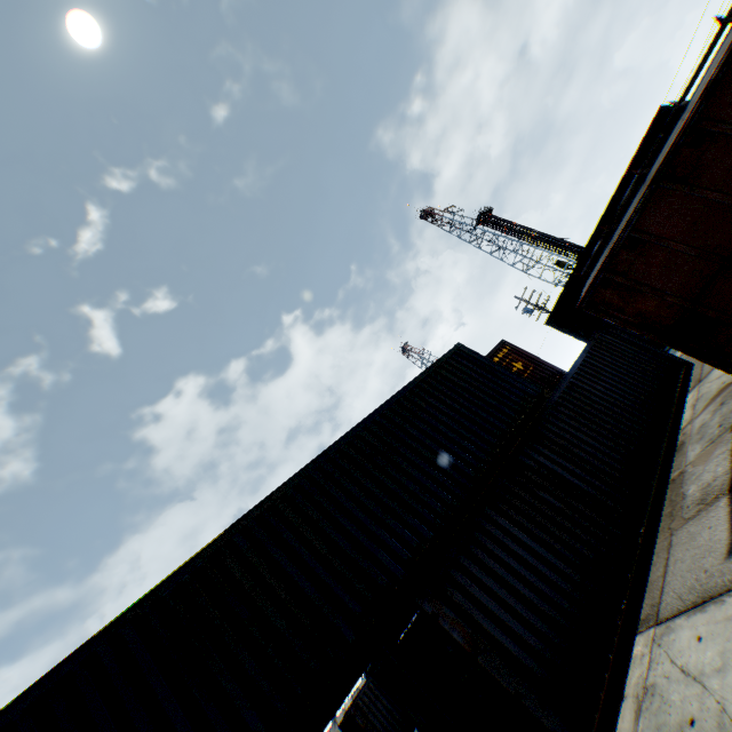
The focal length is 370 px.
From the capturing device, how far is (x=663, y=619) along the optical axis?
17.9 feet

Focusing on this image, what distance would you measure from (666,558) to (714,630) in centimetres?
223

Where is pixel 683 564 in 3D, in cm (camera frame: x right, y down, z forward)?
(508, 318, 586)

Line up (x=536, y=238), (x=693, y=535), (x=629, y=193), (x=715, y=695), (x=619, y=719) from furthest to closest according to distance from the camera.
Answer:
(x=536, y=238), (x=629, y=193), (x=693, y=535), (x=619, y=719), (x=715, y=695)

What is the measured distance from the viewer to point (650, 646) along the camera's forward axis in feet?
17.6

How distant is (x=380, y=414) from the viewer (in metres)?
8.77

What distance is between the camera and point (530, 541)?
22.7ft

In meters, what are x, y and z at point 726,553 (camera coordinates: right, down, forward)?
(5.01, 2.60, 5.09)

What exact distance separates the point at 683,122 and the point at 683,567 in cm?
709

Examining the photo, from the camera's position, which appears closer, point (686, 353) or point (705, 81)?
point (705, 81)

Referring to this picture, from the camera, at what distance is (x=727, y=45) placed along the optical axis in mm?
5254

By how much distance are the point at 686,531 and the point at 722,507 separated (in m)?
0.82

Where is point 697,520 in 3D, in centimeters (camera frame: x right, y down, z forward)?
(566, 265, 626)

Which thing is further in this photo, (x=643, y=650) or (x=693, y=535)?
(x=693, y=535)

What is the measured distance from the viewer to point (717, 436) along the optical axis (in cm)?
745

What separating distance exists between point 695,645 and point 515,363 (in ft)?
38.3

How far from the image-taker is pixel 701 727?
3.82 metres

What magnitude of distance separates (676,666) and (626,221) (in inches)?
274

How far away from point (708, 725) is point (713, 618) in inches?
50.8

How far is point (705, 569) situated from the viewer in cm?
530

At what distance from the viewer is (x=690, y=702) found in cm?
414

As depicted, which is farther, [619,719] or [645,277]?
[645,277]

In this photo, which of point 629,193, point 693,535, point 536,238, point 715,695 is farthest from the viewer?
point 536,238
